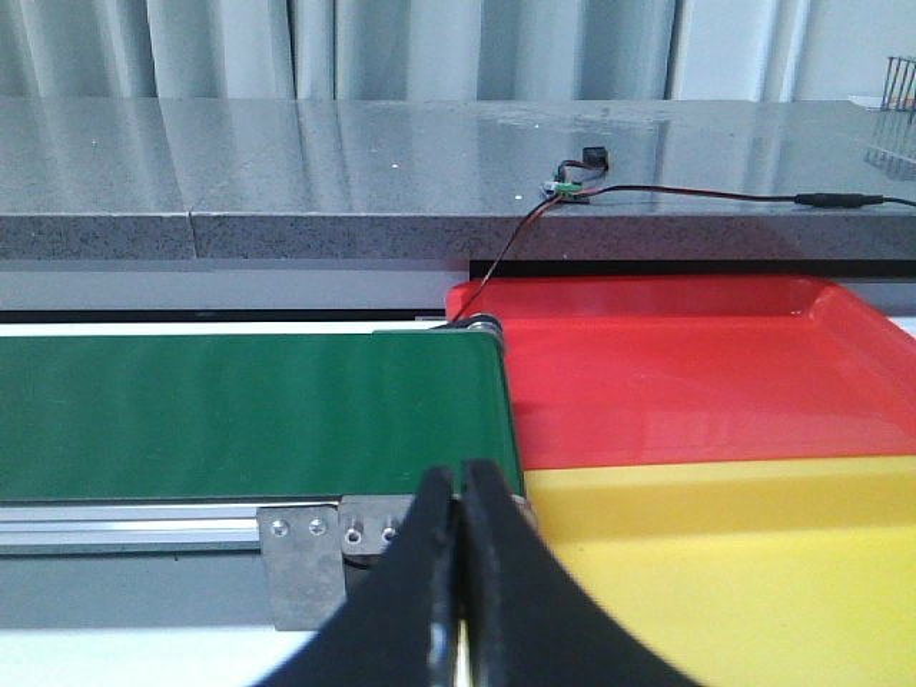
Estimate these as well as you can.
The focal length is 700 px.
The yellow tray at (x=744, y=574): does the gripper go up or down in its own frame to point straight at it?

Move the gripper down.

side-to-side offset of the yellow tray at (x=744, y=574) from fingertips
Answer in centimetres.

That's 13.5 centimetres to the right.

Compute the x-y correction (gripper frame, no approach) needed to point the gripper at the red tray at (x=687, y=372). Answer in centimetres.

It's 16.7 centimetres to the right and 14.4 centimetres down in the gripper's frame.

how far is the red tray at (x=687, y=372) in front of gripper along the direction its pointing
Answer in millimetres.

Approx. 380 millimetres.

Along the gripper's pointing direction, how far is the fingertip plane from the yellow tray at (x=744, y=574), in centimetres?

Around 18.1 centimetres to go.

